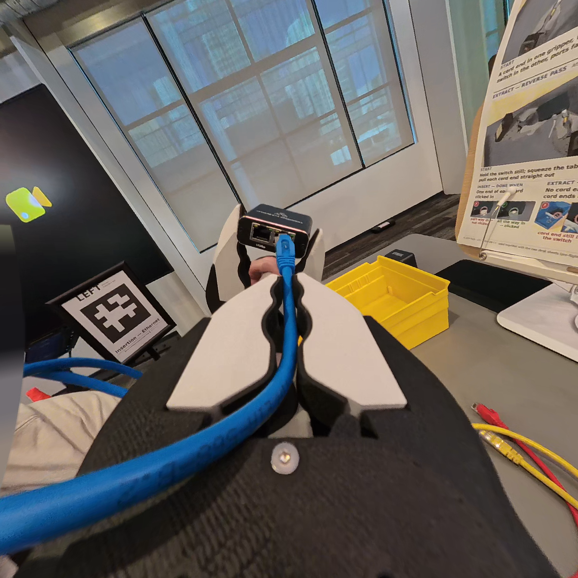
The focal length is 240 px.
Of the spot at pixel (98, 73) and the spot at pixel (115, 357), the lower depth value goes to the spot at pixel (115, 357).
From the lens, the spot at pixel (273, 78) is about 2.51 m away.
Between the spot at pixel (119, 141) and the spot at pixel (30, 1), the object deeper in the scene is the spot at pixel (119, 141).
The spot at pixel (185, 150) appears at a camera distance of 2.55 m.
